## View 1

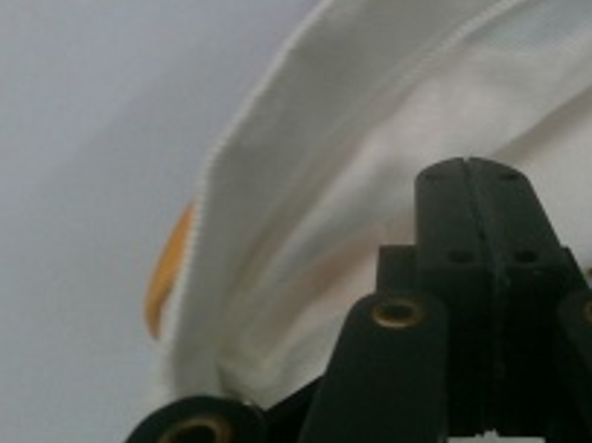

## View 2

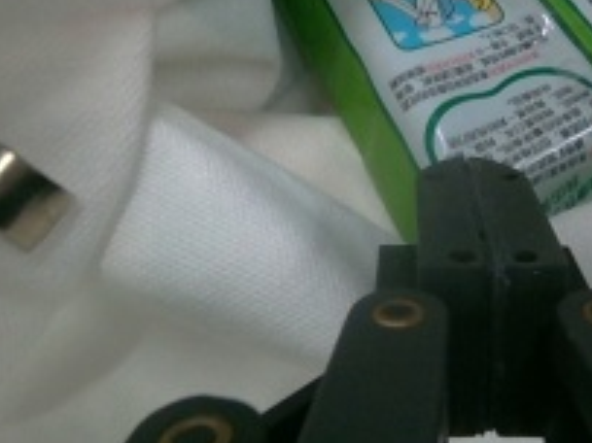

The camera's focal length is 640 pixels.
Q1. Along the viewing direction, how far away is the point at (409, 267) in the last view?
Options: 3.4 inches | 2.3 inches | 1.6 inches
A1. 3.4 inches

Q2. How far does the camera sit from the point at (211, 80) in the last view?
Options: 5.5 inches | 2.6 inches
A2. 5.5 inches

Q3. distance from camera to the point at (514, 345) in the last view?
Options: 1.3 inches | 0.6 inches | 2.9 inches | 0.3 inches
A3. 2.9 inches

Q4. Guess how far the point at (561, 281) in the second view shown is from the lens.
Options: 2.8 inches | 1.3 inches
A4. 2.8 inches

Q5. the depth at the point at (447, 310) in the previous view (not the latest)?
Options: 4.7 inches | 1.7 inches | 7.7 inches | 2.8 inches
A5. 2.8 inches

